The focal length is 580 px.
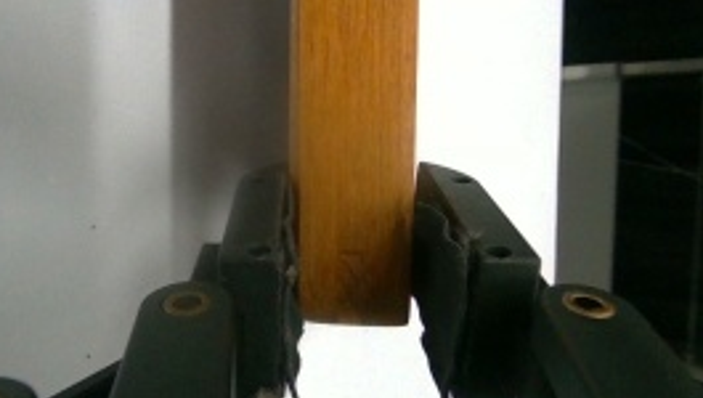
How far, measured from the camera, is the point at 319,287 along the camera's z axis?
9.6 centimetres

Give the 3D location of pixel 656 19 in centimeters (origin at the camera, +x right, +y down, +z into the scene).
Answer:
(84.4, -50.1, 167.8)

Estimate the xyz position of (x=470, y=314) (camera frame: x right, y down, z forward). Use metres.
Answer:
(0.015, 0.015, 0.077)

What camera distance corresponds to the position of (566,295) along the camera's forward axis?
0.075 meters

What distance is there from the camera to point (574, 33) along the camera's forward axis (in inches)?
70.68

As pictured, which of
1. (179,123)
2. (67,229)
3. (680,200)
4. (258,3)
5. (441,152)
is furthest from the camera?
(680,200)

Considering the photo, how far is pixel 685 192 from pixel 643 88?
307 millimetres

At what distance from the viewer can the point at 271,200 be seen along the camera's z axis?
0.293 feet

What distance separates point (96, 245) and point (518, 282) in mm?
101

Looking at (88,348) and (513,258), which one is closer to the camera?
(513,258)

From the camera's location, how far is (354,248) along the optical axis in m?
0.095

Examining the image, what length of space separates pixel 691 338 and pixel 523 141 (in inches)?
65.52

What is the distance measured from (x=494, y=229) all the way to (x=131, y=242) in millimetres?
96

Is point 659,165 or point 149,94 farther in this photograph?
point 659,165

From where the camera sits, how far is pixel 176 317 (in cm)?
6.6

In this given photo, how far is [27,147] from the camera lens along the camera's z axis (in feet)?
0.388

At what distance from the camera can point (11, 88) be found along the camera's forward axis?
0.114 metres

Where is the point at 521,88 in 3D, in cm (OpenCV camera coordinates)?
(10.0, -6.6, 35.3)

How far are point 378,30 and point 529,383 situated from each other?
0.175 feet

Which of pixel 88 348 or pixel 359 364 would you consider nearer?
pixel 88 348

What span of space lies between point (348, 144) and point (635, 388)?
50mm

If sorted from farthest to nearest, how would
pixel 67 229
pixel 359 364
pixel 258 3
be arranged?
pixel 359 364, pixel 258 3, pixel 67 229

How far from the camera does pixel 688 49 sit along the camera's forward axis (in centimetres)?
164.3
